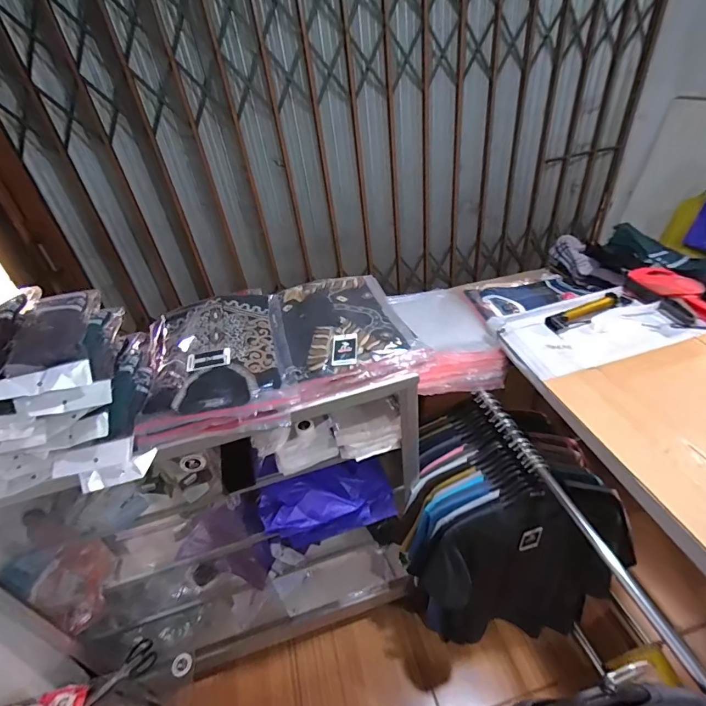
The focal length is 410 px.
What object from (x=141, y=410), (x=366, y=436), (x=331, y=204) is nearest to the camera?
(x=141, y=410)

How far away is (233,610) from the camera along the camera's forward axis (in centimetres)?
132.9

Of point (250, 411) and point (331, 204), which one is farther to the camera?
point (331, 204)

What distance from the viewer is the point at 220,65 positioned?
4.854 feet

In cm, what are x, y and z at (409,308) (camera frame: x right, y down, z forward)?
(17.7, -13.8, 127.7)

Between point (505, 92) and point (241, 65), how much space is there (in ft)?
3.611

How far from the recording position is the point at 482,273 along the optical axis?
2.270m

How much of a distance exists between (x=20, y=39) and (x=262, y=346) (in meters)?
1.467

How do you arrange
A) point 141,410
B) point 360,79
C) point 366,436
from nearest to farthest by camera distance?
point 141,410 < point 366,436 < point 360,79

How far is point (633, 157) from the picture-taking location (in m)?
1.945

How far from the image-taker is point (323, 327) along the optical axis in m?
0.899

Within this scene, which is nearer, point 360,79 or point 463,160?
point 360,79

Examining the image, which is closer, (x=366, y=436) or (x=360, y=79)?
(x=366, y=436)

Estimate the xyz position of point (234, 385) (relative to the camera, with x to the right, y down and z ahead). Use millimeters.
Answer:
(-223, 60, 768)

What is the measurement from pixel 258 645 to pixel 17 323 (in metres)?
1.208

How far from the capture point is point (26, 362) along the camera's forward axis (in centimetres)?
63.3

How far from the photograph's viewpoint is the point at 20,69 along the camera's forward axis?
4.601 feet

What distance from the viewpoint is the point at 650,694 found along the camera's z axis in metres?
0.481

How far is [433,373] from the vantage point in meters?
1.015

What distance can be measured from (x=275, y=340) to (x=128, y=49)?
4.314 feet

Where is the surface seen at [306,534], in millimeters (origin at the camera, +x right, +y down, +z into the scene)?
(-120, 465, 1051)

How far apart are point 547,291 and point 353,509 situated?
91.8 centimetres

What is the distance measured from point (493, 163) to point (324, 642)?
2100mm
